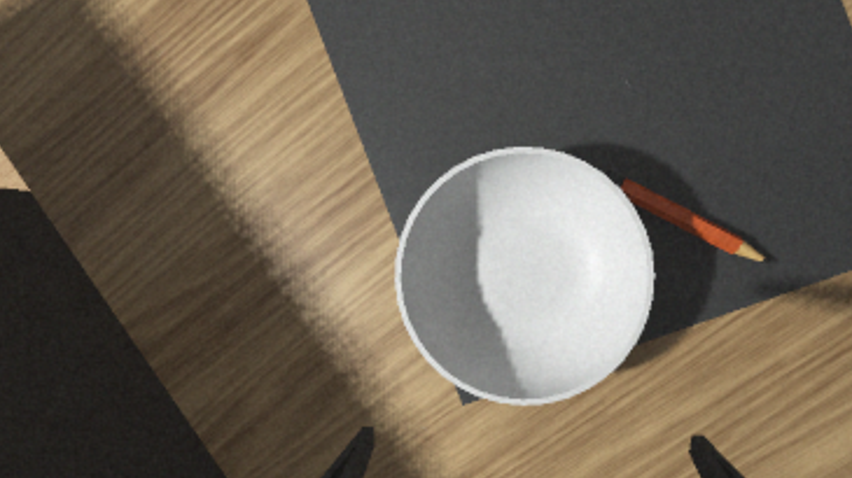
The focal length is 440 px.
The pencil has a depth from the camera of 24.1 cm.
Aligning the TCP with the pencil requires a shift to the right.
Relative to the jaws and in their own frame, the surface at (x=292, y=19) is 13.9 cm to the left, 13.8 cm up and 20.4 cm forward.
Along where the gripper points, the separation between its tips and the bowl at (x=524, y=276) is 14.3 cm.
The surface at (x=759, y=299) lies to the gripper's right.
